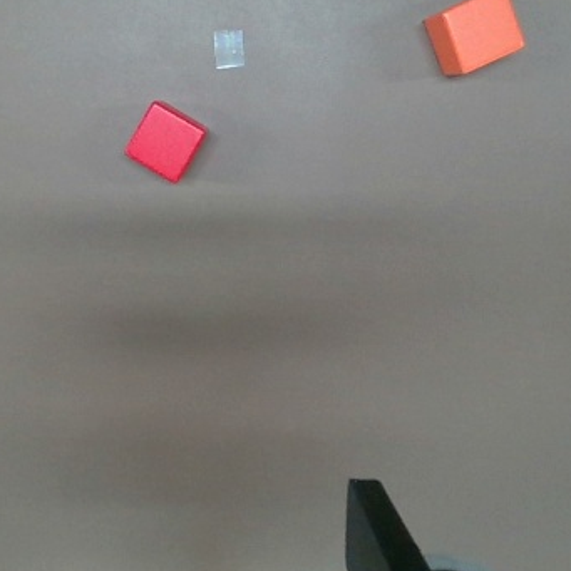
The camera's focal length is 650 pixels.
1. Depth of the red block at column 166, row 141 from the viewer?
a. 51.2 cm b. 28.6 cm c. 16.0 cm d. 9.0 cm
a. 51.2 cm
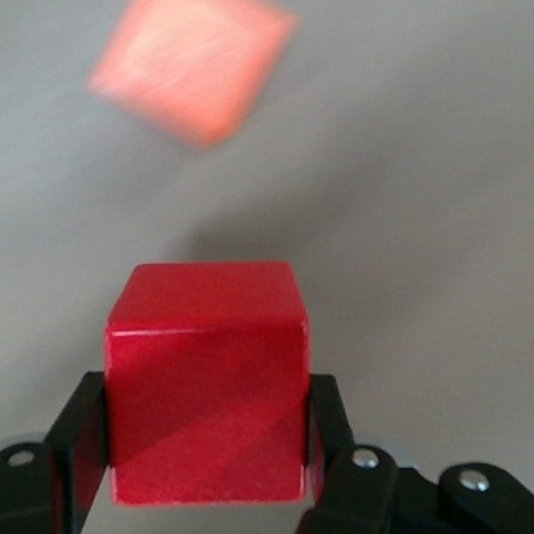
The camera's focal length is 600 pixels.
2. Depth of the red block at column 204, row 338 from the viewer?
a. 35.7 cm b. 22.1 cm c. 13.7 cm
c. 13.7 cm
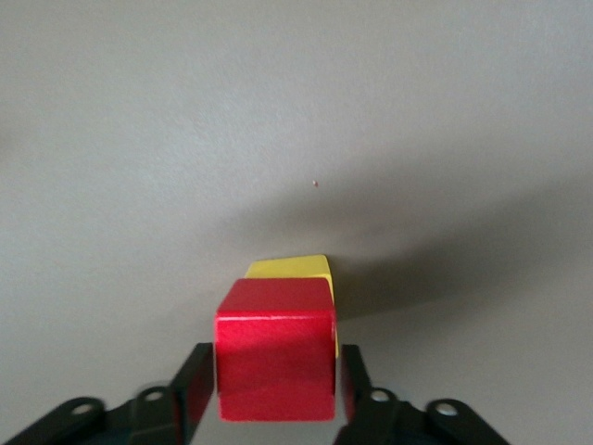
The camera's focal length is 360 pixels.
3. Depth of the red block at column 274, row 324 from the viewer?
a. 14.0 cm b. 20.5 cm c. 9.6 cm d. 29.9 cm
a. 14.0 cm
